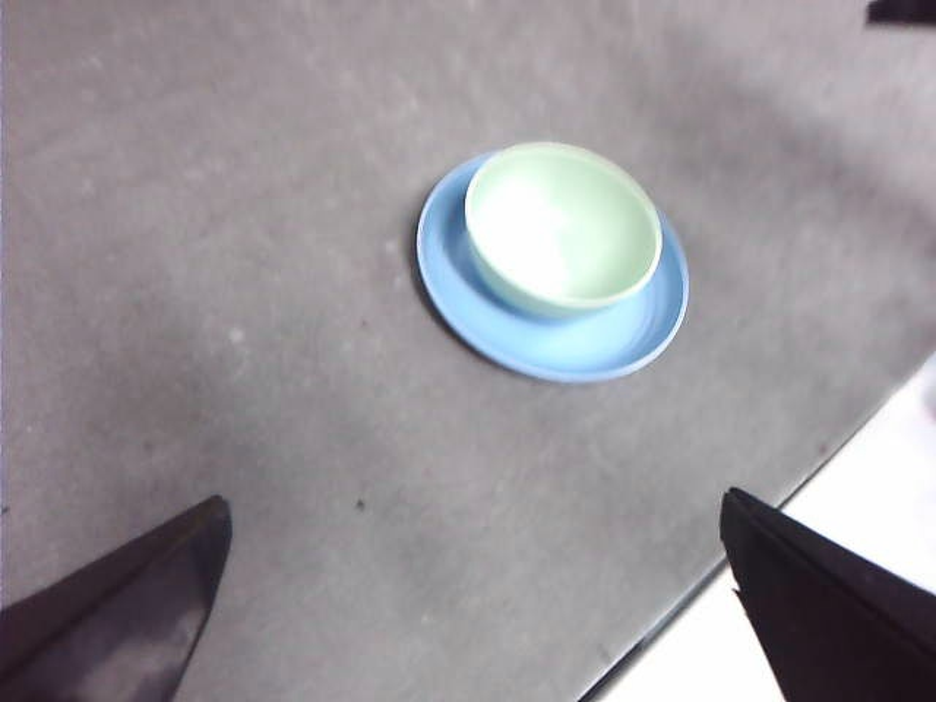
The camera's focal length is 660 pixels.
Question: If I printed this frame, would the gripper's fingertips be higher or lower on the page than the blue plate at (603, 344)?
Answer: lower

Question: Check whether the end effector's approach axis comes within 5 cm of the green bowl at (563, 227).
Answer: no

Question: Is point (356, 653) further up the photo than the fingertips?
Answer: no

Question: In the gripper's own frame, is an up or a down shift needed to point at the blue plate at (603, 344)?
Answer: down

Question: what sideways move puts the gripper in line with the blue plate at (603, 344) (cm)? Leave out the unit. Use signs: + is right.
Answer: +8.6

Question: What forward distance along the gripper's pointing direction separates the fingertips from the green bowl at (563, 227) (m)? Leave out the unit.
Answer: 0.409

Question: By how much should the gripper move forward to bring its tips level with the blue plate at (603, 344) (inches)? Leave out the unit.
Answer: 13.1

